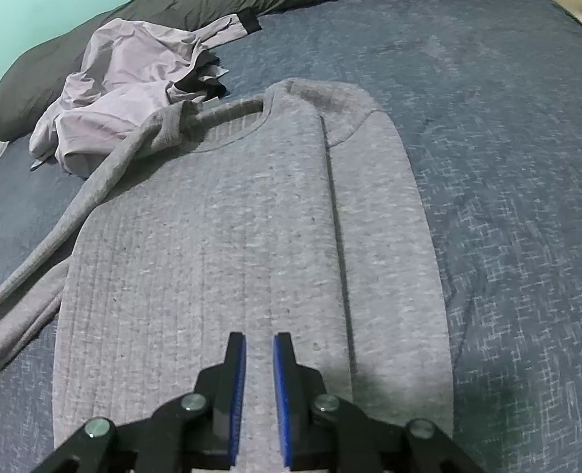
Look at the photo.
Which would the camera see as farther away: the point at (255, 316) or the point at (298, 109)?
The point at (298, 109).
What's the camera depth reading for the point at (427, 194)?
262 millimetres.
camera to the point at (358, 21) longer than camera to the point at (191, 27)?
No.
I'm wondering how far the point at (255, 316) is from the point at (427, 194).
185 millimetres.
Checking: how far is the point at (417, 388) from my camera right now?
179 millimetres.
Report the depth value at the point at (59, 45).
671 millimetres.
